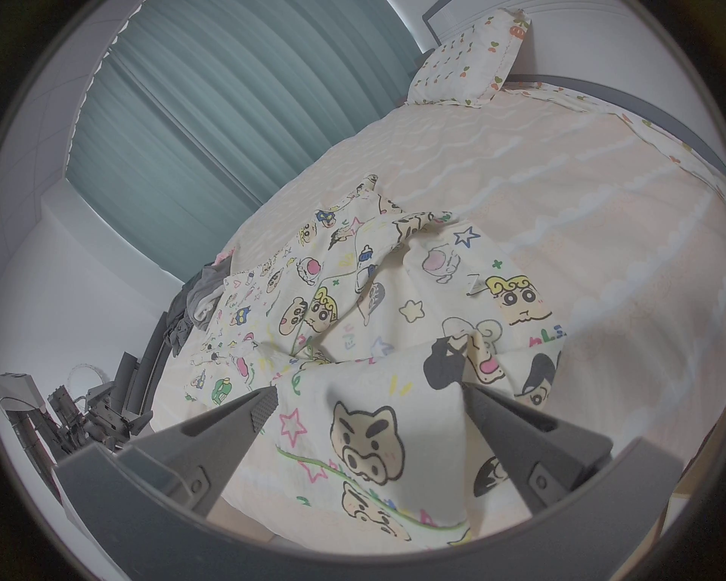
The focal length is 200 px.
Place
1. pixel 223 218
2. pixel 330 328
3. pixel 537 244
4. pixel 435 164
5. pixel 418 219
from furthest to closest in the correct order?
pixel 223 218 > pixel 435 164 > pixel 330 328 > pixel 418 219 > pixel 537 244

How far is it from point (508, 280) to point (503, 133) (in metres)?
0.282

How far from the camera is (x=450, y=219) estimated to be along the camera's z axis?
0.174 meters

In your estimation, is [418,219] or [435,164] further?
[435,164]

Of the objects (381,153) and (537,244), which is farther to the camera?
(381,153)

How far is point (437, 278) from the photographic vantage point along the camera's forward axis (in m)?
0.148

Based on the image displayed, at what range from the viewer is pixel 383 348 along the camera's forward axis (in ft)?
0.459

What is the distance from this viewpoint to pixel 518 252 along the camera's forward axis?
127 millimetres

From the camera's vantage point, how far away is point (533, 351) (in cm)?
8.5

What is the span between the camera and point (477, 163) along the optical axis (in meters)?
0.209

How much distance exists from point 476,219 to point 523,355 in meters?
0.136

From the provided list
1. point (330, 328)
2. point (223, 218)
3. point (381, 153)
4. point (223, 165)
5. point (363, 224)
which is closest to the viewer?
point (330, 328)

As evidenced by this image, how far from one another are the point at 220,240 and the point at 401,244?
7.018ft

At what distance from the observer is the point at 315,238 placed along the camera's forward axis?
311 mm

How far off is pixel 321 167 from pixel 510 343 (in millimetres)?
940

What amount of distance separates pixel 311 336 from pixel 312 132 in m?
1.565

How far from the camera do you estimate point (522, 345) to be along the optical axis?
0.097 m

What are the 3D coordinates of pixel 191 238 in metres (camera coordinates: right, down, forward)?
(-1.754, -0.542, 1.570)

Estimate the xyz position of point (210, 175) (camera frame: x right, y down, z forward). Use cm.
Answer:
(-124.9, -95.2, 120.9)

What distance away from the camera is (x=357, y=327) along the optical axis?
0.178 metres

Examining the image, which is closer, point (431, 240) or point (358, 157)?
point (431, 240)

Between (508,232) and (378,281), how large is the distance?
0.407 feet

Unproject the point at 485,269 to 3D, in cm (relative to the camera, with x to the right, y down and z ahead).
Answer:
(9.4, -1.7, 13.5)
